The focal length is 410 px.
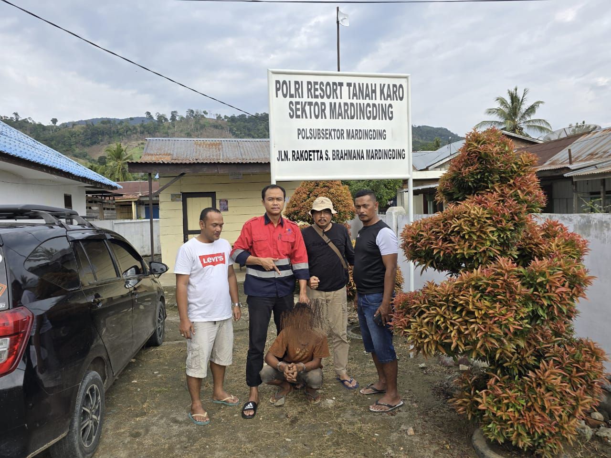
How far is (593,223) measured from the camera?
11.5 feet

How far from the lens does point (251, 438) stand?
311 cm

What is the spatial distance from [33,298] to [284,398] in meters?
2.22

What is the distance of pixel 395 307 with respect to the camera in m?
2.95

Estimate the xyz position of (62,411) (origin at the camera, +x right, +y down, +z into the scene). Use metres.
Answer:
(-1.45, 1.10, 2.43)

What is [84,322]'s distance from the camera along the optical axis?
111 inches

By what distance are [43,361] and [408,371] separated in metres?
3.39

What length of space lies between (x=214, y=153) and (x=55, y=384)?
9.51 metres

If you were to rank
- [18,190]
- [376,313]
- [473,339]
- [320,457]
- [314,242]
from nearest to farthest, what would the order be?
1. [473,339]
2. [320,457]
3. [376,313]
4. [314,242]
5. [18,190]

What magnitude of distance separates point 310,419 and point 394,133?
327 centimetres

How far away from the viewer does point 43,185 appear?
9.80 m

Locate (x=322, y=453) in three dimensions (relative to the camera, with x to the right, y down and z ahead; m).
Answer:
(0.12, 1.60, 2.90)

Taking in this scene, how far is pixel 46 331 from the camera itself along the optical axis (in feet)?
7.70

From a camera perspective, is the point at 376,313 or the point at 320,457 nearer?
the point at 320,457

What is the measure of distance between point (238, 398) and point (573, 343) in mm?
2762

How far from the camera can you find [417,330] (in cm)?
259

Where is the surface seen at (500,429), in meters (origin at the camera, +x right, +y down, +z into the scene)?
(1.20, 1.24, 2.51)

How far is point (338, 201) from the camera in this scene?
7.01 m

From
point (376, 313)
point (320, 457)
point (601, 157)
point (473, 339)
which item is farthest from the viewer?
point (601, 157)

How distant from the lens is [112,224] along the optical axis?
52.9 feet

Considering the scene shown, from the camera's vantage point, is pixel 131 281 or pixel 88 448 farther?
pixel 131 281

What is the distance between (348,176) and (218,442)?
2.99 m

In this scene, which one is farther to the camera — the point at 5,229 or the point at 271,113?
the point at 271,113
